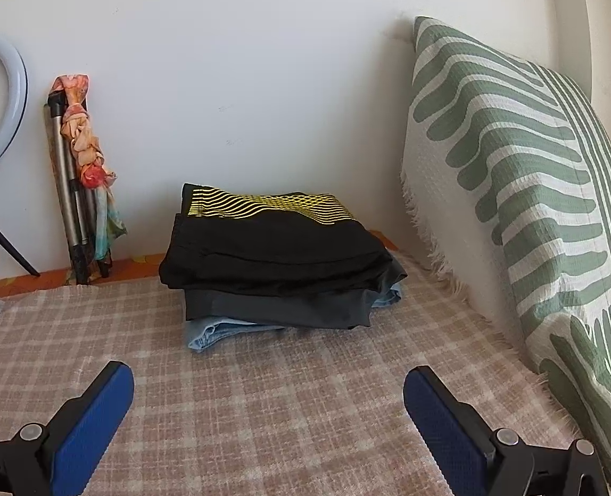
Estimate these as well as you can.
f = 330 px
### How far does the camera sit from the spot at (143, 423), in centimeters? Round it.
About 25 centimeters

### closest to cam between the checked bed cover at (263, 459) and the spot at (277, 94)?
The checked bed cover at (263, 459)

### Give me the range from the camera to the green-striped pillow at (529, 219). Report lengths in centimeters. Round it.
About 35 centimeters

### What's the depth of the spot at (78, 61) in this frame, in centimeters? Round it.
About 36 centimeters

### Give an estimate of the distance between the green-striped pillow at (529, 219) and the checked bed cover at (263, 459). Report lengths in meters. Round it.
About 0.40 meters

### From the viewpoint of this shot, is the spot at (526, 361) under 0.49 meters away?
Yep

